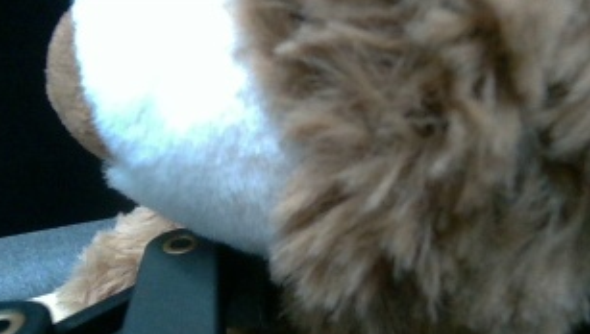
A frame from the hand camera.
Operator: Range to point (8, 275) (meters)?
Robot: Approximately 1.369m
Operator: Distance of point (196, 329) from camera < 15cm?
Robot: Yes
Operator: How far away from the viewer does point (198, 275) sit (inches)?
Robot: Approximately 2.8in
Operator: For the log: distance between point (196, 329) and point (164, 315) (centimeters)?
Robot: Approximately 0.6cm
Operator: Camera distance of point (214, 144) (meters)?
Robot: Approximately 0.061m
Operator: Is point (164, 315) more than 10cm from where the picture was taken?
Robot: No
